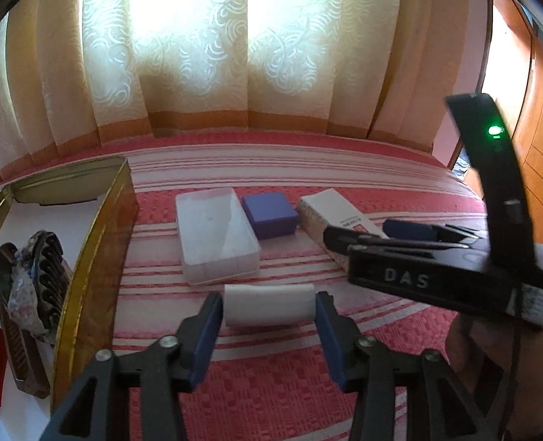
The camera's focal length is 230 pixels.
Query: depth from camera for the spot at pixel (291, 105)
(Unit: centimetres)
Result: Roughly 35.8 centimeters
Query: depth from camera for the red striped bedspread at pixel (274, 388)
(Unit: centimetres)
Result: Roughly 10.1 centimeters
Query: depth from camera for the small white block at pixel (269, 306)
(Unit: centimetres)
Result: Roughly 10.7 centimeters
Query: depth from camera for the spot at pixel (233, 411)
(Unit: centimetres)
Result: Roughly 8.8 centimeters
Query: depth from camera for the spot at pixel (237, 117)
(Unit: centimetres)
Result: Roughly 34.7 centimeters
Query: depth from camera for the spot at pixel (274, 121)
(Unit: centimetres)
Result: Roughly 37.5 centimeters
Query: Depth to the spot at pixel (197, 219), please. (Unit: centimetres)
Result: Roughly 16.0 centimeters
